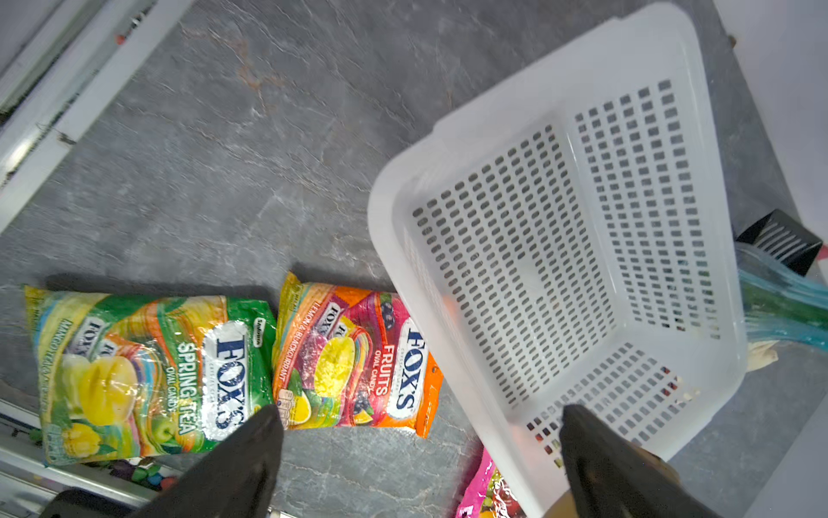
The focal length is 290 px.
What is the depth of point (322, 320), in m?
0.246
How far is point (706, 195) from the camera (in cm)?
23.9
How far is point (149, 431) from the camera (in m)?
0.226
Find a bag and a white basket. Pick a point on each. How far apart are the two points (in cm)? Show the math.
Bag: at (153, 373), depth ≈ 22.0 cm
White basket: at (550, 222), depth ≈ 32.3 cm
Gap across the image ≈ 36.8 cm
Depth gap = 32.3 - 22.0 = 10.3 cm
Distance = √(gap across the image² + depth gap²) = √(36.8² + 10.3²) = 38.2 cm
